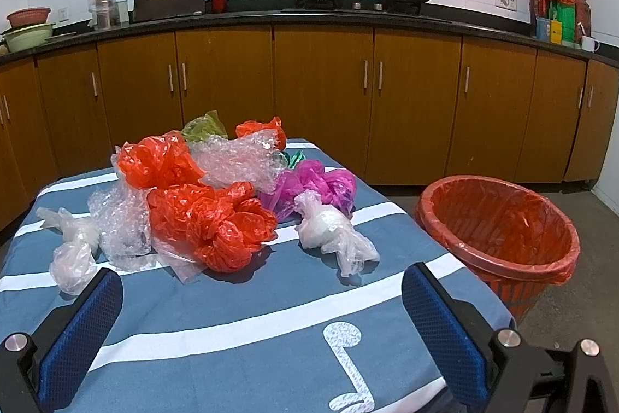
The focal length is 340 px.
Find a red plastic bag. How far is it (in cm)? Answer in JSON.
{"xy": [159, 161], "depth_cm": 37.1}
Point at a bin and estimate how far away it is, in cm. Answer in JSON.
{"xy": [499, 227], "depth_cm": 52.5}
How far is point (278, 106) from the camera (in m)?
1.308
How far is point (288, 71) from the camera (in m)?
1.244
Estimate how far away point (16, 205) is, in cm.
125.1
